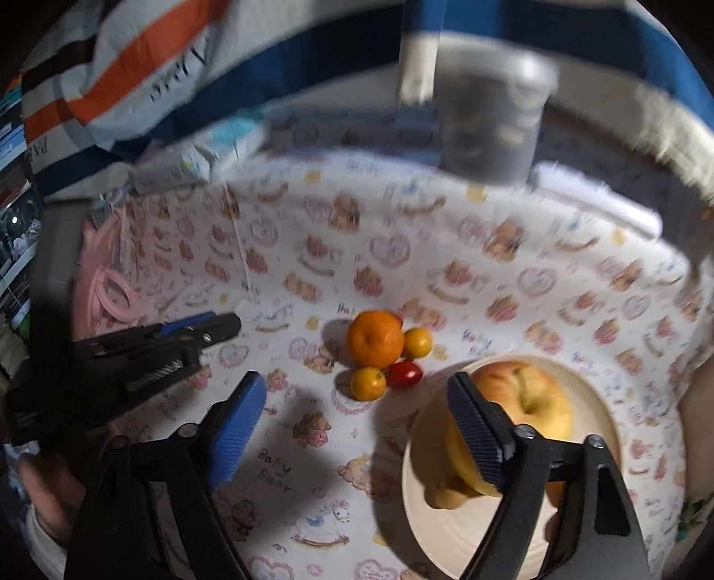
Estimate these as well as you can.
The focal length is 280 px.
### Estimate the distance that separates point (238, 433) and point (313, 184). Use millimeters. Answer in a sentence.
Between point (238, 433) and point (313, 184), the distance is 194mm.

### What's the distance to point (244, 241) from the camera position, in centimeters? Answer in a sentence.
From where the picture was taken, point (244, 241) is about 28.0cm away.

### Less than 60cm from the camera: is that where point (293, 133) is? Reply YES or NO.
YES

